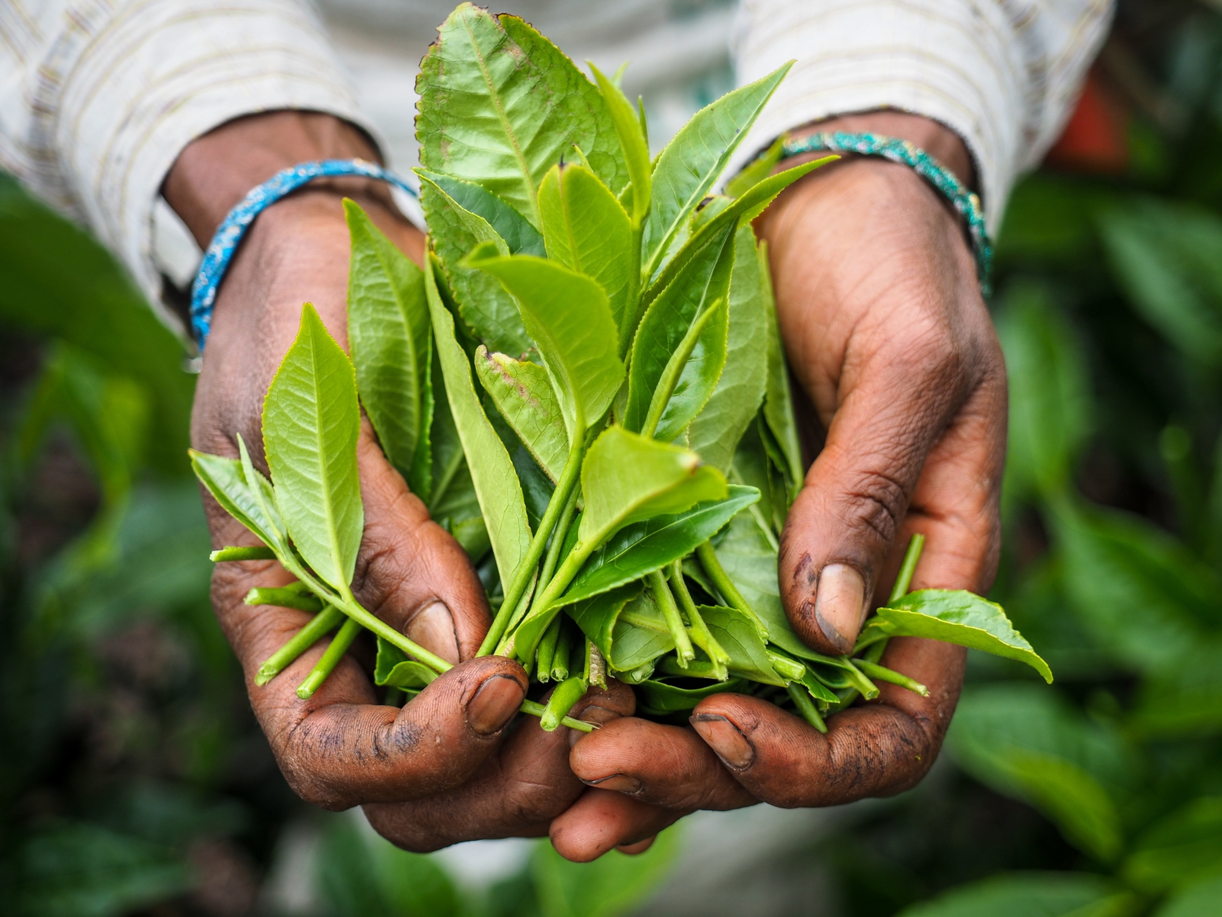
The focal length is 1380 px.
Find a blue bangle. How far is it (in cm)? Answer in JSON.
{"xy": [247, 218], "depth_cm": 36.6}
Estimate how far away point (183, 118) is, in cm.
38.8
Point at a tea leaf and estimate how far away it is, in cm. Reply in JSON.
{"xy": [480, 444], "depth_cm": 30.4}
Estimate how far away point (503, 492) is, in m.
0.299
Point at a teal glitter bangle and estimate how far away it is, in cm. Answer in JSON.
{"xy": [923, 170], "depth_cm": 37.4}
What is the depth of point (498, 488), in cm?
30.0
